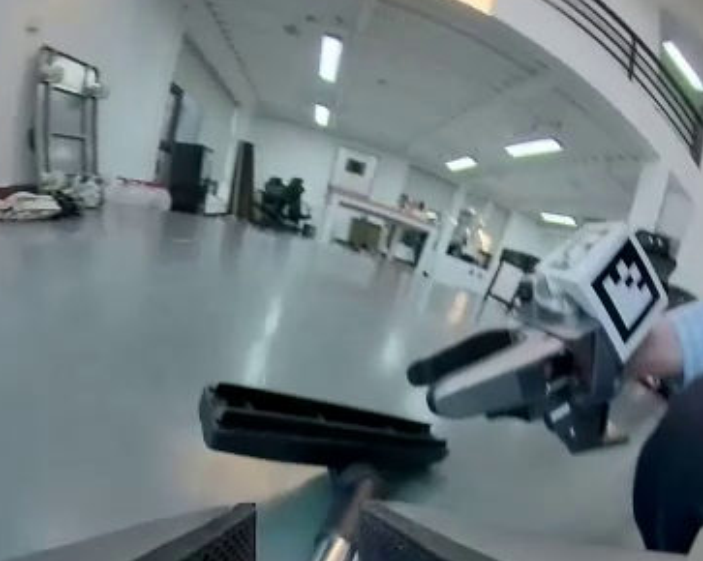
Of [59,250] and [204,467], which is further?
[59,250]

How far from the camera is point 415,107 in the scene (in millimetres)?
4874

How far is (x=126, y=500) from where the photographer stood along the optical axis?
12.6cm

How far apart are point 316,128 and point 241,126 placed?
5.589 feet

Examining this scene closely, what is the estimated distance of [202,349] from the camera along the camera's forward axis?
35.7cm

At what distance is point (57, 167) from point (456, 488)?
2.558 meters

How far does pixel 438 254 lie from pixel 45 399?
545.7 cm

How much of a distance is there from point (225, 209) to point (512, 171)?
6.027 m

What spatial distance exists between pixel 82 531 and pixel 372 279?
1294mm

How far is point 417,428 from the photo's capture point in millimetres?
267

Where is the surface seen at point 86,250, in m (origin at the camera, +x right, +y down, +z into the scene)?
(-0.731, -0.132, 0.647)

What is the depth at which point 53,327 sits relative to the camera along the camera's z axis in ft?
0.909

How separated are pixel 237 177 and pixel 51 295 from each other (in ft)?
21.893

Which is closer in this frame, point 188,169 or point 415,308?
point 415,308

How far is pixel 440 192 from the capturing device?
25.483 feet

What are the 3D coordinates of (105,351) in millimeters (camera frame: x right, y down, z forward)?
(-299, 71, 276)

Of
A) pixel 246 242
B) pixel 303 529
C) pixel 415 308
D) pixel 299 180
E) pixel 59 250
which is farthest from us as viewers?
pixel 299 180

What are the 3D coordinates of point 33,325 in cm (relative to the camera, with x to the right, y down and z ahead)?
(-43.0, 3.1, 26.3)

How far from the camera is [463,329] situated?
0.965 meters

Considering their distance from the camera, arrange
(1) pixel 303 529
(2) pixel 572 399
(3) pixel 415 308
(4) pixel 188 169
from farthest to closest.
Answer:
(4) pixel 188 169 > (3) pixel 415 308 > (2) pixel 572 399 > (1) pixel 303 529

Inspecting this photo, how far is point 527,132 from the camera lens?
4208mm

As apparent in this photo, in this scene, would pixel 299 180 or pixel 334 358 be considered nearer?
pixel 334 358

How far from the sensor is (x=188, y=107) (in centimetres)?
391.5
